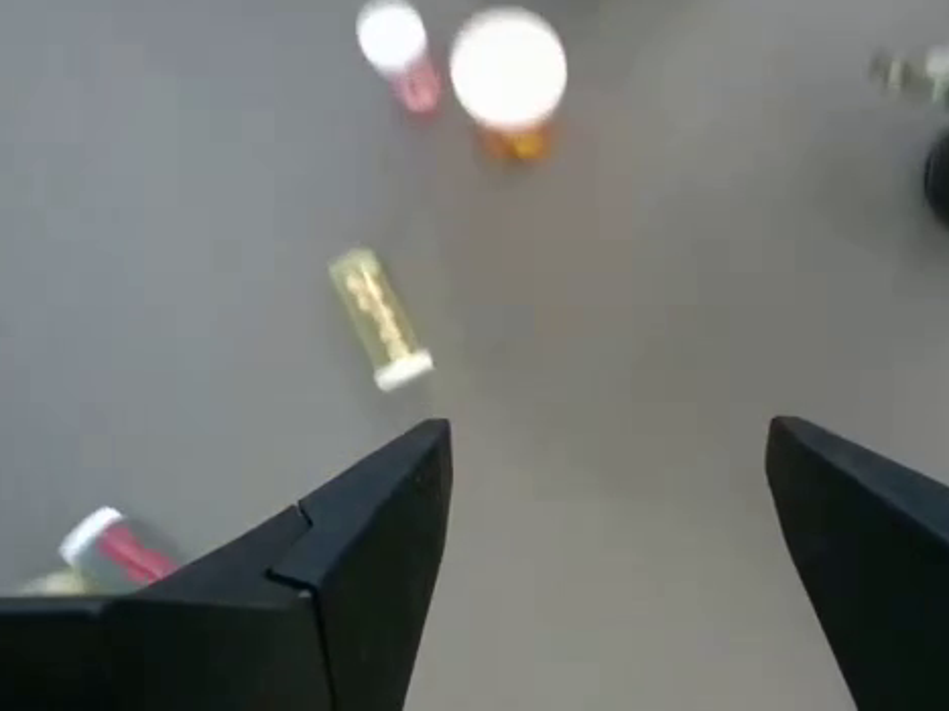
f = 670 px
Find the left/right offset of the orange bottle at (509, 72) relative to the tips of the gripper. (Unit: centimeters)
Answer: left by 3.3 centimeters
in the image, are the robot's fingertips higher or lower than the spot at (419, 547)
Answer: higher
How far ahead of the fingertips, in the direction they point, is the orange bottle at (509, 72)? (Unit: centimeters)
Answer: approximately 18.0 centimeters
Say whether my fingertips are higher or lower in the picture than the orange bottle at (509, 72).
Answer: lower
